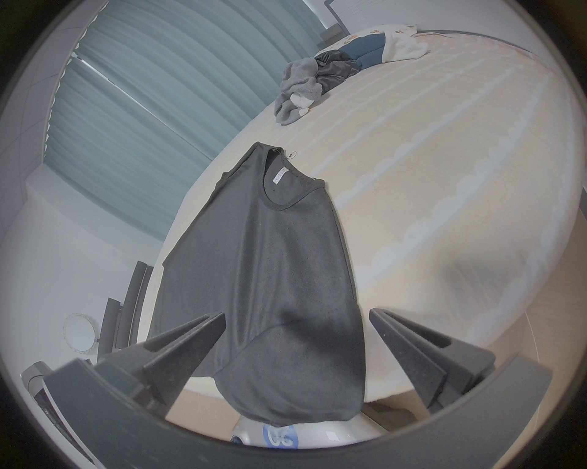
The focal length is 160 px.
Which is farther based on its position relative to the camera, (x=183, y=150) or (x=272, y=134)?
(x=183, y=150)

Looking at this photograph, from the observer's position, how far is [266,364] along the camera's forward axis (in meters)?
0.116

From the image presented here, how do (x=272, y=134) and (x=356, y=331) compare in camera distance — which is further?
(x=272, y=134)

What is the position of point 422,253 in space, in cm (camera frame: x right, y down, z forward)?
(8.9, 1.3, 9.1)

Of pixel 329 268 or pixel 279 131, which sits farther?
pixel 279 131

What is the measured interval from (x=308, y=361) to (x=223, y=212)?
33.0cm

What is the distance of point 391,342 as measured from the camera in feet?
0.208

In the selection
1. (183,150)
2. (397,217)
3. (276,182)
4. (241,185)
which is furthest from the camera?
(183,150)

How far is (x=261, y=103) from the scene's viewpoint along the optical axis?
1.183m

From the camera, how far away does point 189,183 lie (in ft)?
5.354

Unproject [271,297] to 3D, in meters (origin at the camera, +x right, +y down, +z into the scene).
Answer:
(-0.021, 0.062, 0.149)

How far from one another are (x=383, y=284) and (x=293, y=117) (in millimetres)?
454

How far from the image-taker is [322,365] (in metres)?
0.091

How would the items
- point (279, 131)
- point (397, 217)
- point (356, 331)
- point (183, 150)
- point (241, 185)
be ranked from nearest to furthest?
point (356, 331) < point (397, 217) < point (241, 185) < point (279, 131) < point (183, 150)

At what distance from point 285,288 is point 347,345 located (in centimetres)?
7.5

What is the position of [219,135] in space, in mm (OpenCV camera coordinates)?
(-733, -986, 1327)

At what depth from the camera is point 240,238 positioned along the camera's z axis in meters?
0.235

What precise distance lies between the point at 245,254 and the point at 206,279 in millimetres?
119

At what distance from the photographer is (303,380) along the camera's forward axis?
0.093m

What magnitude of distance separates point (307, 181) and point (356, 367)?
0.659ft

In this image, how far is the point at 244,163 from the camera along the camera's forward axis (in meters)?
0.395

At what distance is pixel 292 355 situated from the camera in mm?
107

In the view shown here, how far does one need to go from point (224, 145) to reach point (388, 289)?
5.892ft
